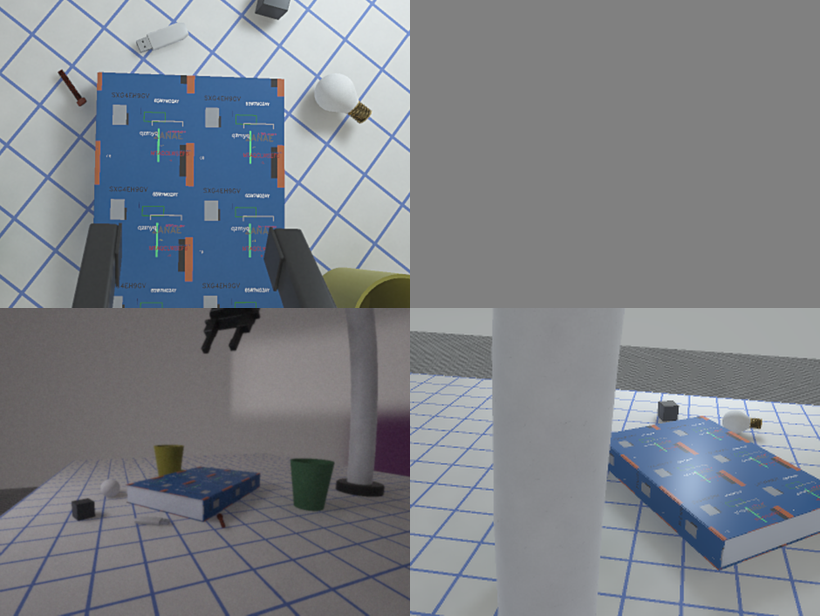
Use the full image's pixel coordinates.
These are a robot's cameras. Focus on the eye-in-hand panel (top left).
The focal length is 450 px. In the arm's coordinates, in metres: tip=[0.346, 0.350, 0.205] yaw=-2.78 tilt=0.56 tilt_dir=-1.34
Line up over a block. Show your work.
Block: pixel (273, 5)
Spot straight below the gripper: (143, 203)
Error right in the picture: about 0.119 m
Error up in the picture: about 0.186 m
Picture right, in the arm's axes = (cos(yaw), sin(yaw)) = (cos(-2.78), sin(-2.78)) = (-0.935, -0.354)
Picture up, in the arm's axes = (-sin(yaw), cos(yaw)) = (0.354, -0.935)
Move = error right * picture right + error up * picture up = 0.119 * (-0.935, -0.354) + 0.186 * (0.354, -0.935) = (-0.045, -0.216) m
Target = tip + move = (0.346, 0.350) + (-0.045, -0.216) = (0.301, 0.134) m
Length of the move = sqrt((-0.045)^2 + (-0.216)^2) = 0.221 m
Already lined up (within 0.02 m)? 0.221 >= 0.02, so no
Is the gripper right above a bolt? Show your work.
Bolt: pixel (73, 88)
Spot straight below the gripper: (143, 203)
Error right in the picture: about -0.068 m
Error up in the picture: about 0.104 m
Picture right, in the arm's axes = (cos(yaw), sin(yaw)) = (cos(-2.78), sin(-2.78)) = (-0.935, -0.354)
Picture up, in the arm's axes = (-sin(yaw), cos(yaw)) = (0.354, -0.935)
Move = error right * picture right + error up * picture up = -0.068 * (-0.935, -0.354) + 0.104 * (0.354, -0.935) = (0.100, -0.073) m
Target = tip + move = (0.346, 0.350) + (0.100, -0.073) = (0.446, 0.277) m
Length of the move = sqrt(0.100^2 + (-0.073)^2) = 0.124 m
Lined up (within 0.02 m)? 0.124 >= 0.02, so no
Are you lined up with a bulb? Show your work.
Bulb: pixel (340, 97)
Spot straight below the gripper: (143, 203)
Error right in the picture: about 0.179 m
Error up in the picture: about 0.100 m
Picture right, in the arm's axes = (cos(yaw), sin(yaw)) = (cos(-2.78), sin(-2.78)) = (-0.935, -0.354)
Picture up, in the arm's axes = (-sin(yaw), cos(yaw)) = (0.354, -0.935)
Move = error right * picture right + error up * picture up = 0.179 * (-0.935, -0.354) + 0.100 * (0.354, -0.935) = (-0.132, -0.157) m
Target = tip + move = (0.346, 0.350) + (-0.132, -0.157) = (0.214, 0.193) m
Length of the move = sqrt((-0.132)^2 + (-0.157)^2) = 0.205 m
Lined up (within 0.02 m)? 0.205 >= 0.02, so no
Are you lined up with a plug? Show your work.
Plug: pixel (163, 38)
Spot straight below the gripper: (143, 203)
Error right in the picture: about 0.017 m
Error up in the picture: about 0.156 m
Picture right, in the arm's axes = (cos(yaw), sin(yaw)) = (cos(-2.78), sin(-2.78)) = (-0.935, -0.354)
Picture up, in the arm's axes = (-sin(yaw), cos(yaw)) = (0.354, -0.935)
Move = error right * picture right + error up * picture up = 0.017 * (-0.935, -0.354) + 0.156 * (0.354, -0.935) = (0.039, -0.152) m
Target = tip + move = (0.346, 0.350) + (0.039, -0.152) = (0.385, 0.198) m
Length of the move = sqrt(0.039^2 + (-0.152)^2) = 0.157 m
Lined up (within 0.02 m)? 0.157 >= 0.02, so no
